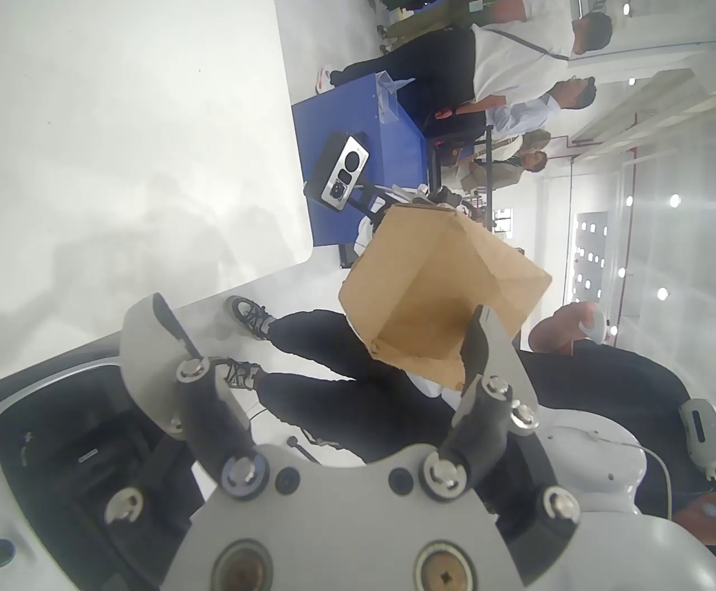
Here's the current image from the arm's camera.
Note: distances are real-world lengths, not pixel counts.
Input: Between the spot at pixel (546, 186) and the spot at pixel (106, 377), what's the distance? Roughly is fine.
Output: 7.18m.
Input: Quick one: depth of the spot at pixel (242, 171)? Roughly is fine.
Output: 0.47m.
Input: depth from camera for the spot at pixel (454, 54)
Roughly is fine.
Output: 1.41m.
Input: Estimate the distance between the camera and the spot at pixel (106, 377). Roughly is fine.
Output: 0.60m.
